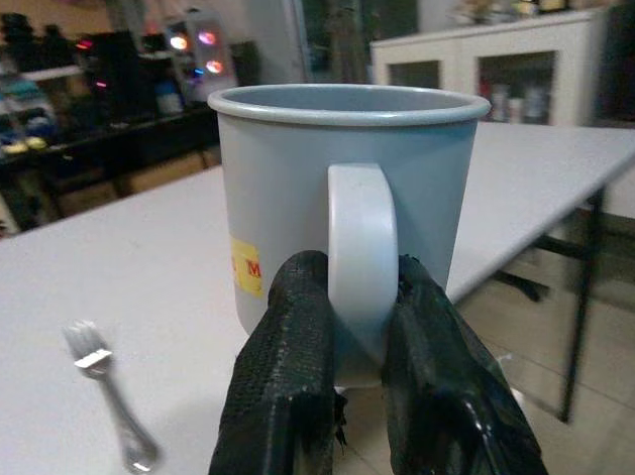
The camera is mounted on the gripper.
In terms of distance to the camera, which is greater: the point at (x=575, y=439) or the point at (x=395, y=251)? the point at (x=575, y=439)
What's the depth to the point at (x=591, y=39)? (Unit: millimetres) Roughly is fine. approx. 946 mm
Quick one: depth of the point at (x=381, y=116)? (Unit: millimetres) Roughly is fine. approx. 89 mm
